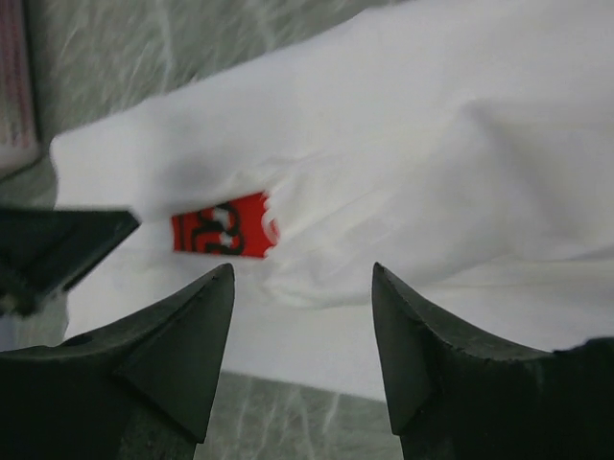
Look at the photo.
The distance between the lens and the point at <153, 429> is 7.7 cm.
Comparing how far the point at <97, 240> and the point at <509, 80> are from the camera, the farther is the point at <97, 240>.
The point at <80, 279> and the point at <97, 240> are 3.2 cm apart.
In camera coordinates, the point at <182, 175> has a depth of 36.5 cm.
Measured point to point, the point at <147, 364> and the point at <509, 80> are 22.2 cm apart.
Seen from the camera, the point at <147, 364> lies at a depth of 7.4 cm.
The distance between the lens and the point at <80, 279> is 26.4 cm.
